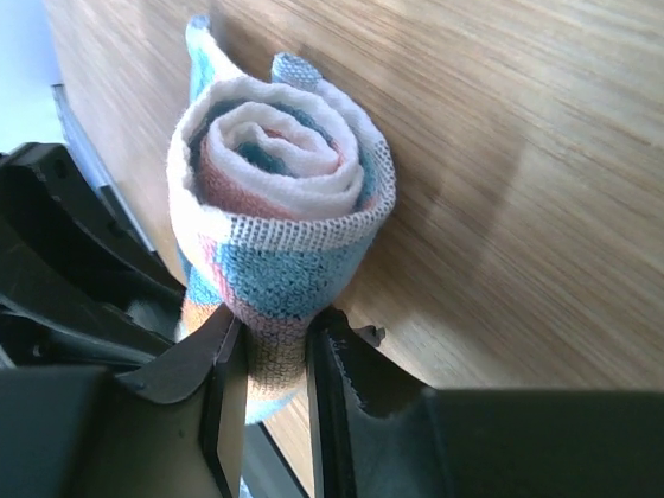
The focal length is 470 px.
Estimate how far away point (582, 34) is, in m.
0.07
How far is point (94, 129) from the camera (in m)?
0.46
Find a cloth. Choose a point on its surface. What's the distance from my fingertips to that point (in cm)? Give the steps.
Where the fingertips would meet: at (278, 303), depth ~ 14.9 cm
Cloth: at (281, 179), depth ~ 10.4 cm
Ahead = object depth - fingertip depth = 10.4 - 14.9 = -4.5 cm
Right of the fingertips ~ 0.1 cm
Down from the fingertips ~ -3.3 cm
Straight-line distance = sqrt(ahead**2 + right**2 + down**2) = sqrt((-4.5)**2 + 0.1**2 + (-3.3)**2) = 5.6 cm
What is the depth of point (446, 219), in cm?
11.0
